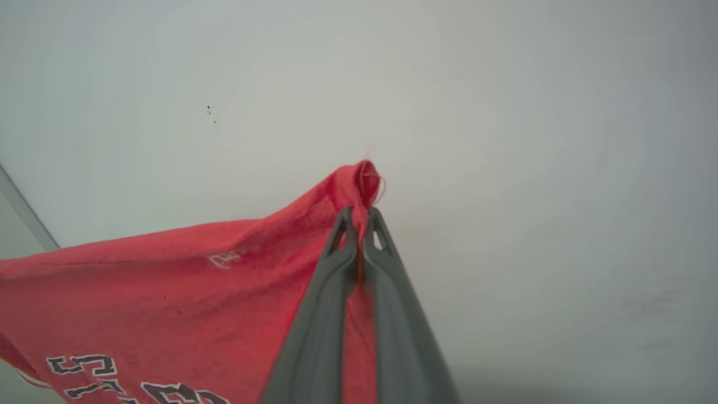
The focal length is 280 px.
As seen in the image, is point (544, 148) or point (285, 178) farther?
point (285, 178)

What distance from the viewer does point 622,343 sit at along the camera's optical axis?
0.426 metres

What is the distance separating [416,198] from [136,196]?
1.987 ft

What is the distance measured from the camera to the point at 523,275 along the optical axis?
1.425 feet

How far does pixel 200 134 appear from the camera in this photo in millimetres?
501

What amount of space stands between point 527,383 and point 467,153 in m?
0.454

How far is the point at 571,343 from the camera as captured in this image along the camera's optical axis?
44.9 centimetres

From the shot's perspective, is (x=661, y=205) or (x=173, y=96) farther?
(x=173, y=96)

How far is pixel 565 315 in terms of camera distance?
17.20 inches

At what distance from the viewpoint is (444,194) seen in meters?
0.423

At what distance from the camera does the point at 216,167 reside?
518 millimetres

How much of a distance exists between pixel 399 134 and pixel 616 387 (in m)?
0.584

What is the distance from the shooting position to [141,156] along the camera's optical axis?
54.9 centimetres

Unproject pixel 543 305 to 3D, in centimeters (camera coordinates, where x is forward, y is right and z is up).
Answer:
(44.1, 30.4, -17.5)

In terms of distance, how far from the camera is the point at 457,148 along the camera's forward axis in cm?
39.1

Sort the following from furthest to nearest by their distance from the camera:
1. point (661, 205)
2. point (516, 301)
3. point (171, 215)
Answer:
point (171, 215) > point (516, 301) > point (661, 205)

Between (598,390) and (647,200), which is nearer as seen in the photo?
(647,200)

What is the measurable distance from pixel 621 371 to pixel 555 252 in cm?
26.5

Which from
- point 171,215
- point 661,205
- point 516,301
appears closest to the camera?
point 661,205

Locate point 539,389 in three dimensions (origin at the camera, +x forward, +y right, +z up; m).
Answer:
(0.493, 0.339, -0.355)

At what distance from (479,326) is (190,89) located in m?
0.658

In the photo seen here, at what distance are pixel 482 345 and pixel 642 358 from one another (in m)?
0.255

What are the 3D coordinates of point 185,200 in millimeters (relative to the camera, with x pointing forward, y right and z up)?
(567, -363, -1)
